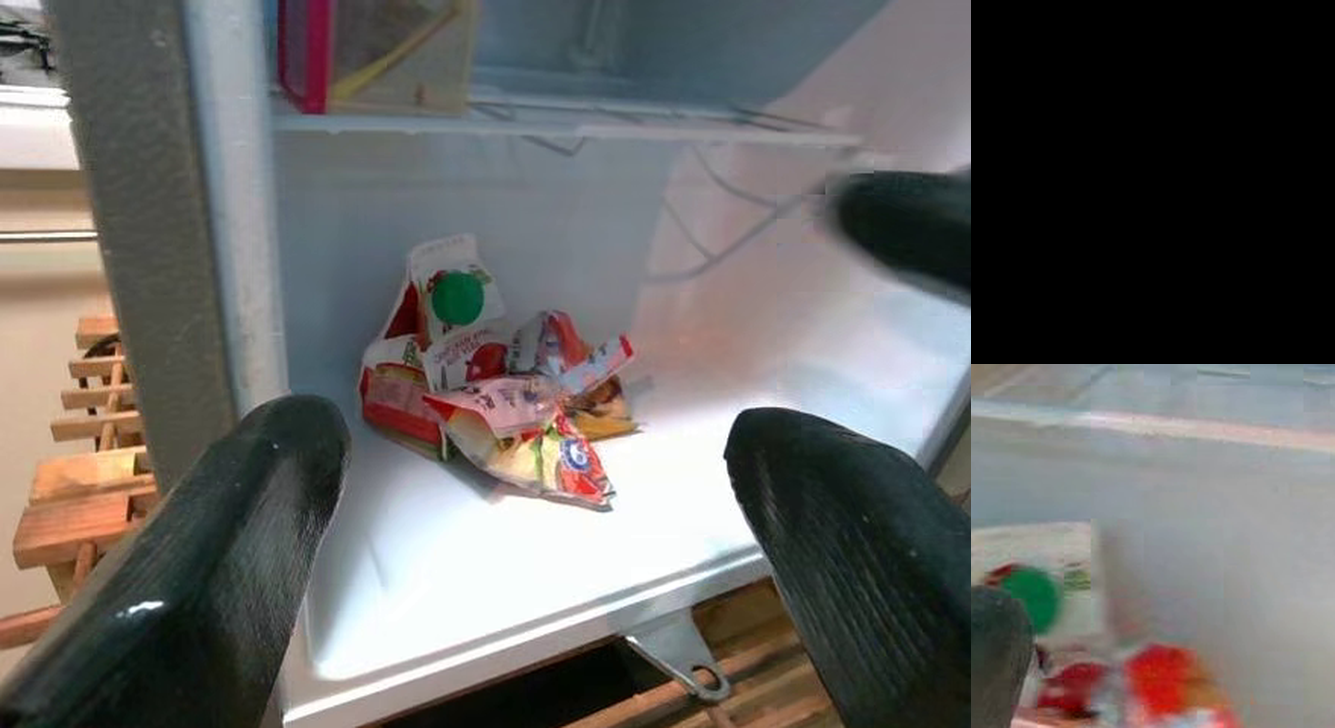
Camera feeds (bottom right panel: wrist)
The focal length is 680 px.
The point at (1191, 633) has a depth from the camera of 338 millimetres.
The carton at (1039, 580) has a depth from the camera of 296 millimetres.
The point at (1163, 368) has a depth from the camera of 276 millimetres.
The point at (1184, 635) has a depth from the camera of 339 millimetres.
